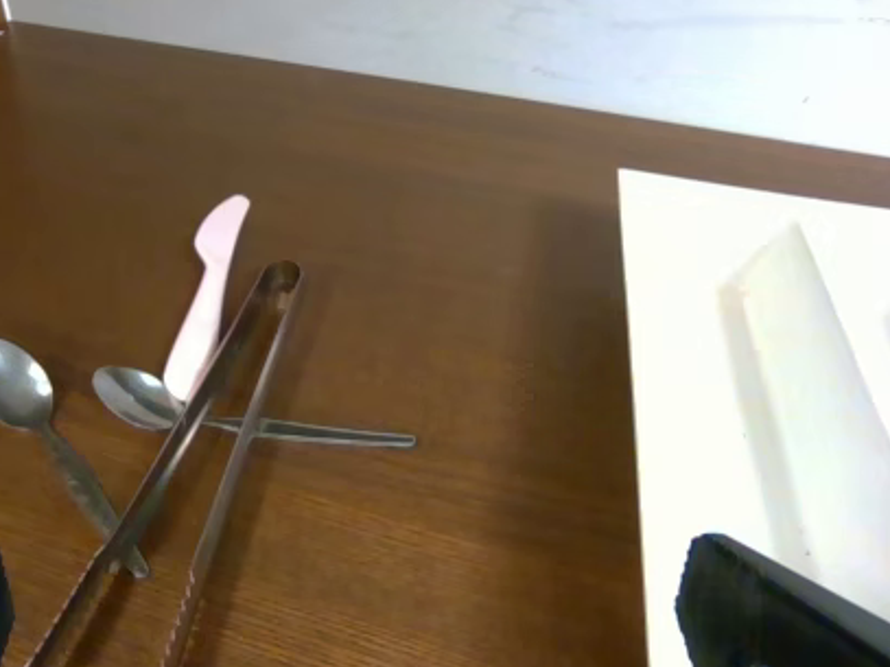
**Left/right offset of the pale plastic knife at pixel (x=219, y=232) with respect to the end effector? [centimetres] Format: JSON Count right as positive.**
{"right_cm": -7.7}

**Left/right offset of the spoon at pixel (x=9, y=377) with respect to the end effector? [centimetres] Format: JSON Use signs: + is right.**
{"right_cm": -14.4}

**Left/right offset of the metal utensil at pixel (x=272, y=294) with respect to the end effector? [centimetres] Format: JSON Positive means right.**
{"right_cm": -4.2}

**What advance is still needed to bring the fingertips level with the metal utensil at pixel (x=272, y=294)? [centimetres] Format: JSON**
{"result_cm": 27.6}

